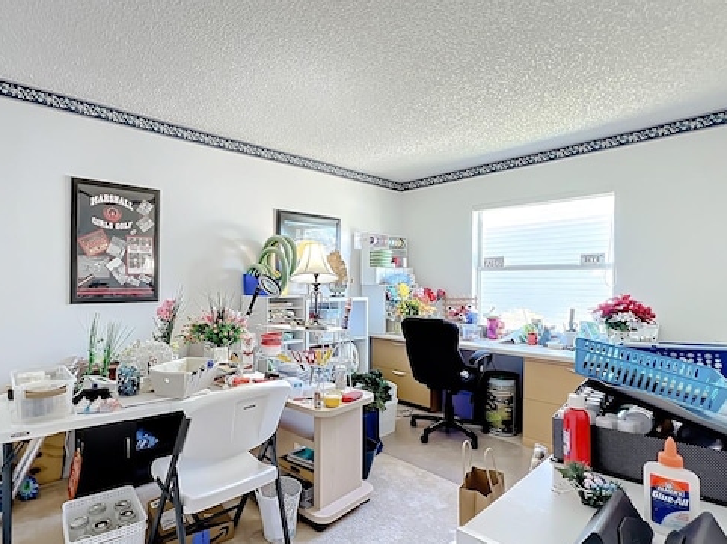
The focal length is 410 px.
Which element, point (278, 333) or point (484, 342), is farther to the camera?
point (484, 342)

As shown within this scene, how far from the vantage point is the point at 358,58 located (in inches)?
85.0

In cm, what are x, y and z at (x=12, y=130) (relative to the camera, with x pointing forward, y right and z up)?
(228, -213, 86)

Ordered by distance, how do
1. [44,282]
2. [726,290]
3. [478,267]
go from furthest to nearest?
[478,267], [726,290], [44,282]

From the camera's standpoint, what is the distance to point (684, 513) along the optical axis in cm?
90

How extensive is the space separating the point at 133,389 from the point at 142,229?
1.41 m

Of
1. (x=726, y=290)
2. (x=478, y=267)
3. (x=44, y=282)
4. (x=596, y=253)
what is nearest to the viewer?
(x=44, y=282)

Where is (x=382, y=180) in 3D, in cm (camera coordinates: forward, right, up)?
(474, 18, 104)

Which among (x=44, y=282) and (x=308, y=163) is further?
(x=308, y=163)

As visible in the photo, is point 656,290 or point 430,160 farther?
point 430,160

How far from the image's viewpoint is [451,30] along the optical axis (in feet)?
6.48

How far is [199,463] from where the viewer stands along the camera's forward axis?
5.40 ft

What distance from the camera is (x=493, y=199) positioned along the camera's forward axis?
165 inches

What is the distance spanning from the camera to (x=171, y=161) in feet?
9.81

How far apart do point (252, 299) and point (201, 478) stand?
6.10 ft

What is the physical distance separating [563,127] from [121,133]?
127 inches

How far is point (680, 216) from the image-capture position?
3.26 meters

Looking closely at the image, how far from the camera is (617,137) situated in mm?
3521

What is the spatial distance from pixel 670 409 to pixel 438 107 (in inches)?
87.9

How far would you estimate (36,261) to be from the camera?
7.74ft

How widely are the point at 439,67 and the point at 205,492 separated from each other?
233 centimetres

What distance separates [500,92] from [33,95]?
9.42ft

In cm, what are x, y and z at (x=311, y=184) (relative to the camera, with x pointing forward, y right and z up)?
(399, -53, 85)
